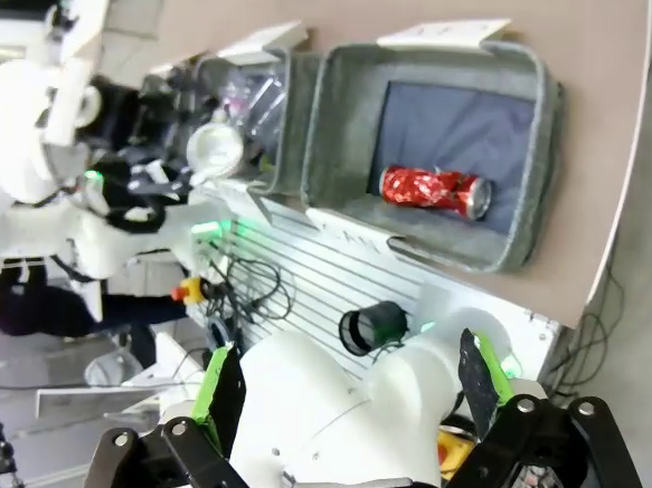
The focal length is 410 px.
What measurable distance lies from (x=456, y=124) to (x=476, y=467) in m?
0.467

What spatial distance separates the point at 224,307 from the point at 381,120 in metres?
0.765

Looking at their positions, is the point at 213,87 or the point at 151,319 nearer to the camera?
the point at 213,87

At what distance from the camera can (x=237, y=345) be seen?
1091 mm

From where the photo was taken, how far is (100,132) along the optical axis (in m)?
0.325

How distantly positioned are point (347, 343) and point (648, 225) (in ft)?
2.666

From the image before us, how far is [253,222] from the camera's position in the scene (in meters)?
1.008

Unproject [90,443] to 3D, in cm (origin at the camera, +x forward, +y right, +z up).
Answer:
(283.4, -209.2, -173.5)

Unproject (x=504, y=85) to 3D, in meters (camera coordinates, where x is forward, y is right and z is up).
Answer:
(0.414, 0.205, 0.185)

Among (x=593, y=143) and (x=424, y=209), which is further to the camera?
(x=424, y=209)

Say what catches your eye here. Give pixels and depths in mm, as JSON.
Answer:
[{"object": "table", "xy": [425, 6], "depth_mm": 484}, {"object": "basket", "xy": [346, 123], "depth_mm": 546}]

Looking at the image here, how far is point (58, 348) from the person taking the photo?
3.840m

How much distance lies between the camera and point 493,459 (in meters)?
0.071

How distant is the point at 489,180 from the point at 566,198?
97mm

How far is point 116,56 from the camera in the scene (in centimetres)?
170.8

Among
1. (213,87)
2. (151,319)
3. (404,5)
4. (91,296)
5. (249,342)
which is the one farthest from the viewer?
(151,319)

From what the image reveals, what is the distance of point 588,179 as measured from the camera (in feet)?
1.183

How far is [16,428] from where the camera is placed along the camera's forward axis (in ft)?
8.452
